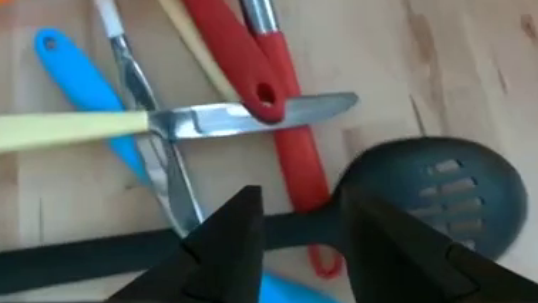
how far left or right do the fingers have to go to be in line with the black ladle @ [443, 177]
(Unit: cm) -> 7.1 centimetres to the right.
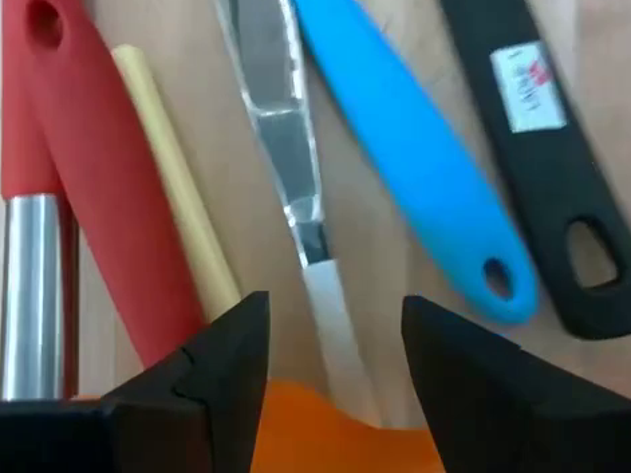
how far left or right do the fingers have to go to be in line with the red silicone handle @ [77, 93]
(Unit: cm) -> 6.5 centimetres to the left.
